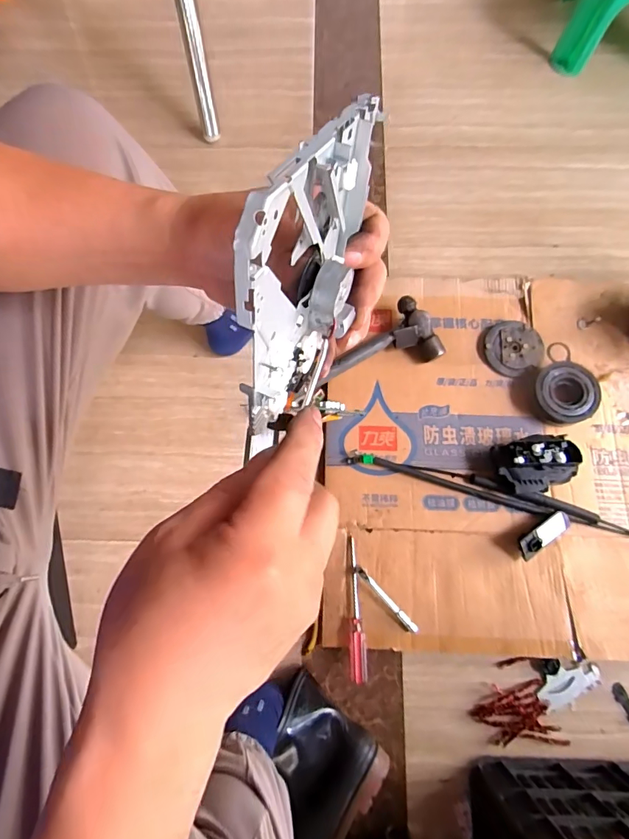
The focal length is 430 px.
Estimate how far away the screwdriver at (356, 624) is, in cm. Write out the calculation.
Edges: (352, 537), (359, 684)
Real size parallel to the image plane ≈ 21.5 cm
Size in pixels = √((359 - 352)² + (684 - 537)²) = 147 px
Distance from the camera = focal length × real size / size in pixels = 430 × 21.5 / 147 = 62.9 cm
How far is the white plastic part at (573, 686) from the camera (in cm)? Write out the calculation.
Edges: (541, 703), (594, 664)
Real size parallel to the image plane ≈ 9.4 cm
Size in pixels = √((594 - 541)² + (703 - 664)²) = 66 px
Distance from the camera = focal length × real size / size in pixels = 430 × 9.4 / 66 = 61.2 cm
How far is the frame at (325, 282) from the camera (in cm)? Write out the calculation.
Edges: (376, 96), (245, 461)
Real size parallel to the image plane ≈ 17.8 cm
Size in pixels = √((376 - 245)² + (461 - 96)²) = 388 px
Distance from the camera = focal length × real size / size in pixels = 430 × 17.8 / 388 = 19.7 cm
